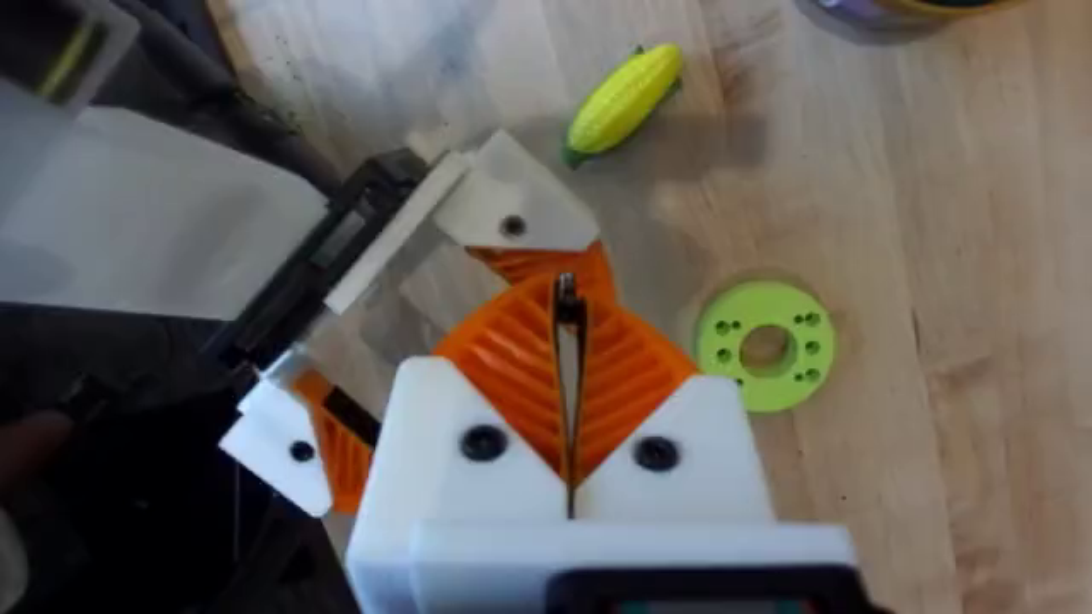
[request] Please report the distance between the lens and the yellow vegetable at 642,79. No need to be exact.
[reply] 36 centimetres.
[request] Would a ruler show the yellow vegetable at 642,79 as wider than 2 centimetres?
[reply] Yes.
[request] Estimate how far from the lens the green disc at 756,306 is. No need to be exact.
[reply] 40 centimetres.
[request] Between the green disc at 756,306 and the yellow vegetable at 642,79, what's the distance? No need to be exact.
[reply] 16 centimetres.
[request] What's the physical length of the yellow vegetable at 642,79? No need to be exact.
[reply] 9 centimetres.
